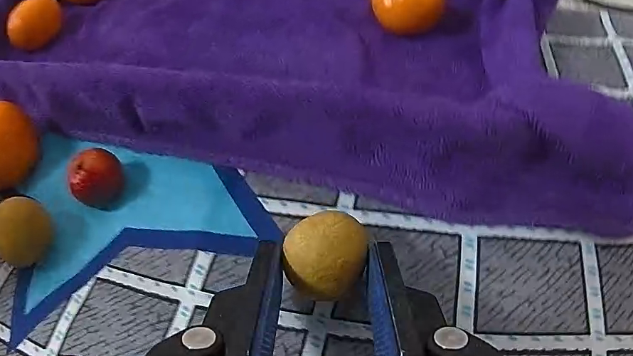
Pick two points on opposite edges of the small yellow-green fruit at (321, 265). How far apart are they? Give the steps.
Real span ≈ 2.5 cm
Opposite edges: (315, 299), (333, 209)
Span in the image = √((333 − 315)² + (299 − 209)²) = 92 px
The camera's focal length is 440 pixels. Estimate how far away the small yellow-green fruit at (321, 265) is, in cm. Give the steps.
Depth = focal length × real span ÷ span in the image = 440 × 2.5 ÷ 92 = 12.0 cm
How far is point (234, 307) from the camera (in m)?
0.089
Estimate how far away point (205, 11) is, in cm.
23.9
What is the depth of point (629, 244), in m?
0.123
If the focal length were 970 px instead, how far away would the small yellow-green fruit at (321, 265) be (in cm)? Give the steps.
Depth = focal length × real span ÷ span in the image = 970 × 2.5 ÷ 92 = 26.4 cm
